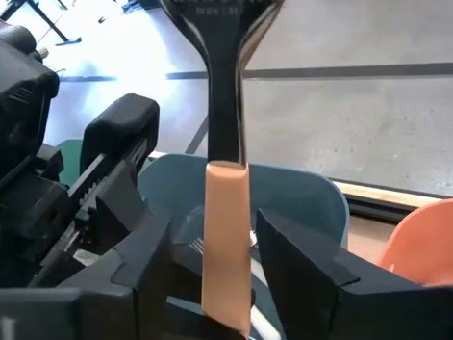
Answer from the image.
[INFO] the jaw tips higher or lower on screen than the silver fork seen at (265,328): higher
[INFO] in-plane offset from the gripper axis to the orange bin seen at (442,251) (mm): right: 207, down: 105
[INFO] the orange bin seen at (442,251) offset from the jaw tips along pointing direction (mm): 135
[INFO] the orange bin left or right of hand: right
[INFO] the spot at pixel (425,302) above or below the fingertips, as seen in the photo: below
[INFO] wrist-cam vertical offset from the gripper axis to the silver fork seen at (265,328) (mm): down: 235
